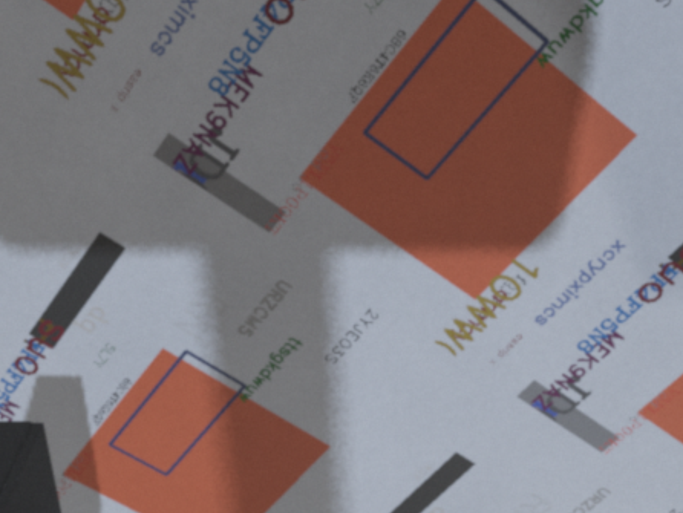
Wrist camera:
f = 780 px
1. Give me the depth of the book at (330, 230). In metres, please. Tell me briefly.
I'd estimate 0.08 meters.
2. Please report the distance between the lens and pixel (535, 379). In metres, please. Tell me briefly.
Looks like 0.09 meters.
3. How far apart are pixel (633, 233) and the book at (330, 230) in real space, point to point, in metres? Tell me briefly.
They're about 0.03 meters apart.
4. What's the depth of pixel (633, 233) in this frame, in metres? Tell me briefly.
0.09 meters or so.
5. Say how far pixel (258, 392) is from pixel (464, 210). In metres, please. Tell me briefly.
I get 0.03 meters.
